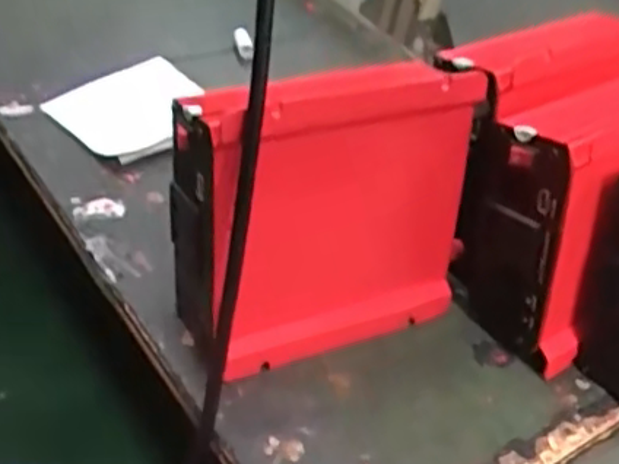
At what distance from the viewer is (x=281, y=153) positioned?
17.02 inches

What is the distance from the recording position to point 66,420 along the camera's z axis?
1.23 m

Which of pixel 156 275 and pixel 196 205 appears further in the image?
pixel 156 275

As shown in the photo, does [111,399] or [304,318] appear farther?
[111,399]

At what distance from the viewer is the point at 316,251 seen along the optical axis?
1.587 ft

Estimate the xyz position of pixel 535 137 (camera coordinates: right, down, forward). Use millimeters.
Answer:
(129, -54, 476)

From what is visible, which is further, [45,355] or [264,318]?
[45,355]

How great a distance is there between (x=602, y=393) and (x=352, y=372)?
16.2 cm

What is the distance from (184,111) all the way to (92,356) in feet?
2.68

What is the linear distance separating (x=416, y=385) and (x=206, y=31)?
0.35 meters

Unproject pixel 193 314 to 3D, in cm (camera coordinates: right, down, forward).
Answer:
(-6.9, 4.9, 49.1)

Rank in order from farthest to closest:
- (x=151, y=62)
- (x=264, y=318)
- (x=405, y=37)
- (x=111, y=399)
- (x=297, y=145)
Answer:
(x=111, y=399) > (x=405, y=37) > (x=151, y=62) > (x=264, y=318) > (x=297, y=145)

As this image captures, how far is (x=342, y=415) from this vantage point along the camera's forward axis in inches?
18.99

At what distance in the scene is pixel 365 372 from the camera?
0.50 m

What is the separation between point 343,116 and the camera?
436 mm

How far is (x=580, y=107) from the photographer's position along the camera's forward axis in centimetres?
50.6

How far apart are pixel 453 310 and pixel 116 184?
0.25 m

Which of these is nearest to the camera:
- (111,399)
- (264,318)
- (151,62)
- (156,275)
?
(264,318)

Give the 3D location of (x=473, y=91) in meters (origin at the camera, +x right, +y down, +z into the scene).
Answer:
(0.095, -0.081, 0.478)

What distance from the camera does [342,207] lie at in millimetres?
480

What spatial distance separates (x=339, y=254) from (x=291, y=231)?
0.134 feet

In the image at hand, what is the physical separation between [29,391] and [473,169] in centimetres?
94.3

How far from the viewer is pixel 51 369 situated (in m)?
1.22
